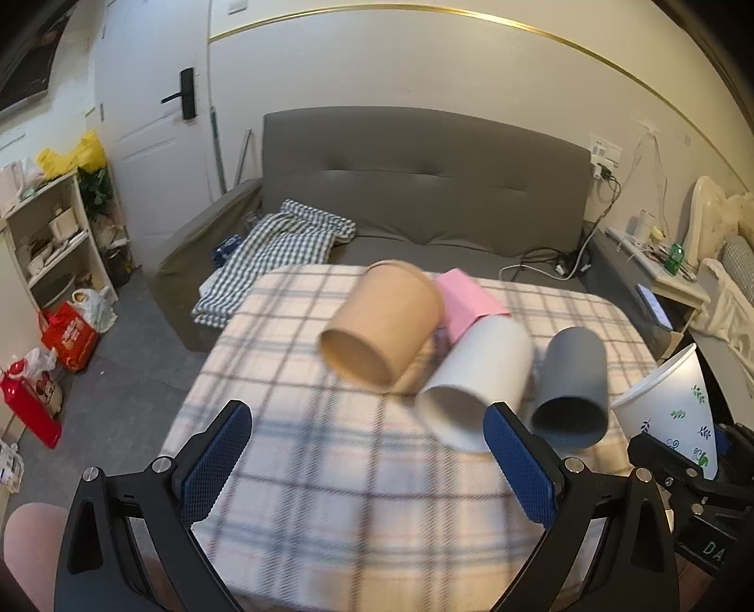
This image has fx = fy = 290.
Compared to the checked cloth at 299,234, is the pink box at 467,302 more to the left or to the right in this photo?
Right.
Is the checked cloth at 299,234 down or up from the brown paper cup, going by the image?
Up.
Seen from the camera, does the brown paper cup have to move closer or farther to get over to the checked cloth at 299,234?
Farther.
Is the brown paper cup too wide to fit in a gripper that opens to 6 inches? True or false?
False.
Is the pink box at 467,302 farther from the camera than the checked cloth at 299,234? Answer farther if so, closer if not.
Closer.
